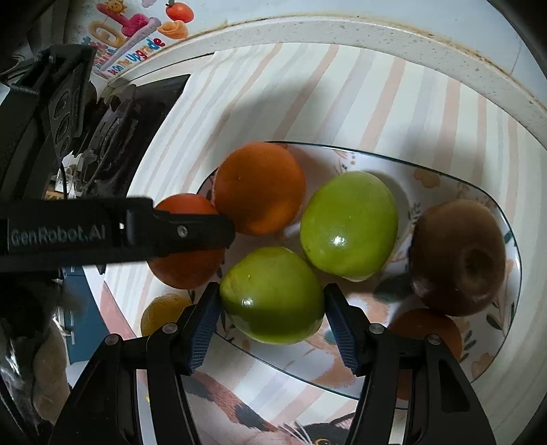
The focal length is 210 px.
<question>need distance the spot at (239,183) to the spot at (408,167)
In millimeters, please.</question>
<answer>Close to 107 millimeters.</answer>
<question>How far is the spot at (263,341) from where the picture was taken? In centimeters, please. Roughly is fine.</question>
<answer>Looks like 11 centimeters.</answer>
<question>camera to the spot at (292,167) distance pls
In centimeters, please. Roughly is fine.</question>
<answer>12 centimeters or so.</answer>
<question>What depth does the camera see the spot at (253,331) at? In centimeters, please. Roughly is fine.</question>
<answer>That's 10 centimeters.</answer>
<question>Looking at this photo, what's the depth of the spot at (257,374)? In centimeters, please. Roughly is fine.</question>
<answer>16 centimeters, roughly.</answer>
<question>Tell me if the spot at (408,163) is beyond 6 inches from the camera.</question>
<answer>No</answer>
